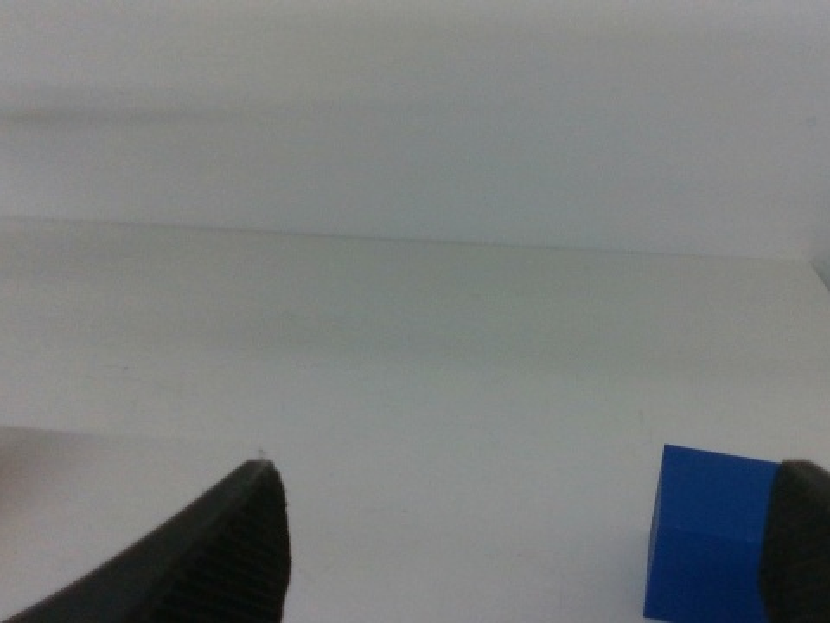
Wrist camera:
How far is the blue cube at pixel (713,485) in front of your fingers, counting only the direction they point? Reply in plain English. For the fingertips to be even with the blue cube at pixel (713,485), the arm must advance 15.9 cm.
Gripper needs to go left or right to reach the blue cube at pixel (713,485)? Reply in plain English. From the hand's current position, the blue cube at pixel (713,485) is to the right.
